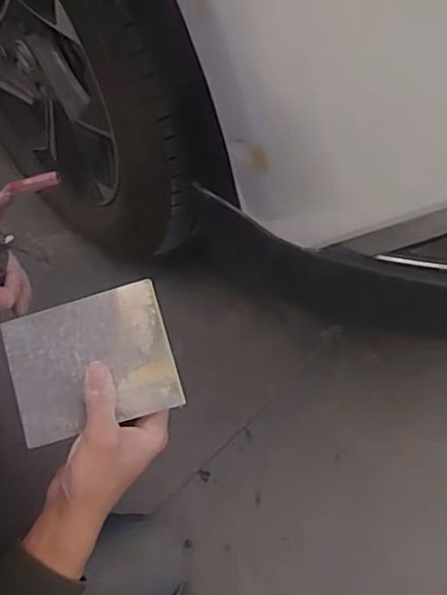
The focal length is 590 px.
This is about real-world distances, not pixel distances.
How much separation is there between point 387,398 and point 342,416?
85 mm

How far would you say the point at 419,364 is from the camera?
3.408 ft

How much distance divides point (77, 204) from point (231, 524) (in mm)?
582

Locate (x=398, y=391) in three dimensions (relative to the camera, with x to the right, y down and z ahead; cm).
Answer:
(30.0, 16.1, 102.1)

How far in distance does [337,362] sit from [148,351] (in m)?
0.67

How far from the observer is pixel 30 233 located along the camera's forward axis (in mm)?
1155

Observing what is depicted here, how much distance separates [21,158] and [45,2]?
456 millimetres

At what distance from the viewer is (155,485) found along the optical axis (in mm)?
920

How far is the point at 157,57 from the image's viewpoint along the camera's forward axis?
638 millimetres

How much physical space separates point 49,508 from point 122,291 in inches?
6.66

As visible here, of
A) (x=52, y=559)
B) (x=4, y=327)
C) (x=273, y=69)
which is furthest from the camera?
(x=273, y=69)

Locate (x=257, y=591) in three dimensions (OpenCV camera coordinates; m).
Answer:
(0.048, 0.419, 0.836)

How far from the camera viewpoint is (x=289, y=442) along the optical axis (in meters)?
0.98

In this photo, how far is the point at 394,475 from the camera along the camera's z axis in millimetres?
976

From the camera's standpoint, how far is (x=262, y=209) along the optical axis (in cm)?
61.0

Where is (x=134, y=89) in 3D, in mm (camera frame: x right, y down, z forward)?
(-104, -242, 694)

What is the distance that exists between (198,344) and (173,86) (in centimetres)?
47.5

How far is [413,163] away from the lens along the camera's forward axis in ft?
1.66

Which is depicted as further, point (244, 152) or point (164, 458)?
point (164, 458)

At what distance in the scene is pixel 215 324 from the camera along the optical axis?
3.381ft

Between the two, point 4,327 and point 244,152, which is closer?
point 4,327

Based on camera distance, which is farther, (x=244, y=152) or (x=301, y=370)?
(x=301, y=370)

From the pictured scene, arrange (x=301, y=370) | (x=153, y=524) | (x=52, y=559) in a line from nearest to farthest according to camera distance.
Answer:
1. (x=52, y=559)
2. (x=153, y=524)
3. (x=301, y=370)
